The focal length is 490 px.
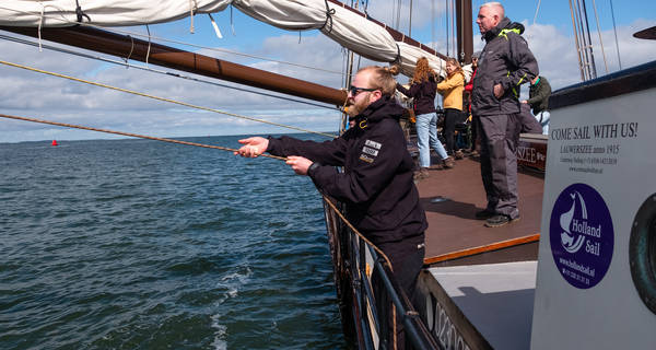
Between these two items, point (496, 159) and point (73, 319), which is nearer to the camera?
point (496, 159)

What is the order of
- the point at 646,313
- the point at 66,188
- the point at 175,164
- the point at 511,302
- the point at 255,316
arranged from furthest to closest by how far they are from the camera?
1. the point at 175,164
2. the point at 66,188
3. the point at 255,316
4. the point at 511,302
5. the point at 646,313

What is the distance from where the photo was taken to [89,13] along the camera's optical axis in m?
4.47

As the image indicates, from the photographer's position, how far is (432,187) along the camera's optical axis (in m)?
7.01

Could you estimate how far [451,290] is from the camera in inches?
127

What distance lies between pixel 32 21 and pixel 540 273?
15.0ft

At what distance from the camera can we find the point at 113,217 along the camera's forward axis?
15.6 m

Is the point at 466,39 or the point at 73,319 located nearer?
the point at 73,319

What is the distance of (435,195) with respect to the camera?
6.46 meters

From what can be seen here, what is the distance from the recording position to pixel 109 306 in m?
7.55

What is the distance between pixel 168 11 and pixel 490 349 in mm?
4202

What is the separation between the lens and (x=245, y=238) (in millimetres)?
11992

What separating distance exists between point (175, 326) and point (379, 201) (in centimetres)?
497

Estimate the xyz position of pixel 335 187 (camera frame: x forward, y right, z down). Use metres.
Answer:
(2.78, 0.04, 0.07)

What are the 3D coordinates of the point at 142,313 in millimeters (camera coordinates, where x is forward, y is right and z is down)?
(7219, -2735, 2041)

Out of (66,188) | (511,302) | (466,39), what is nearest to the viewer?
(511,302)

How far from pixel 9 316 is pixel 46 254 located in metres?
4.04

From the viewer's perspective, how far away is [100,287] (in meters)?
8.47

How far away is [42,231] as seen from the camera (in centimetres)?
1373

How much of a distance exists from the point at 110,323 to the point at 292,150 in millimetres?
4890

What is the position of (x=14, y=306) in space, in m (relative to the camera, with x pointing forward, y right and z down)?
(7.68, -4.92, 2.07)

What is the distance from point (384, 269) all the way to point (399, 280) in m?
0.64

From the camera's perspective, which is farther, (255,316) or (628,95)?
(255,316)
